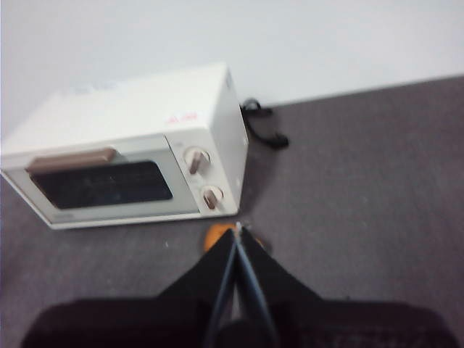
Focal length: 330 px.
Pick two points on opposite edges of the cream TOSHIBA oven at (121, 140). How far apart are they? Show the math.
Actual size ≈ 25.1 cm
Edges: (112, 83), (135, 221)
Size in pixels = sqrt((135 - 112)^2 + (221 - 83)^2) = 140 px
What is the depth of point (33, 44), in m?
0.777
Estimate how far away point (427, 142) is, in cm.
59.9
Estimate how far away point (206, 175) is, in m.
0.479
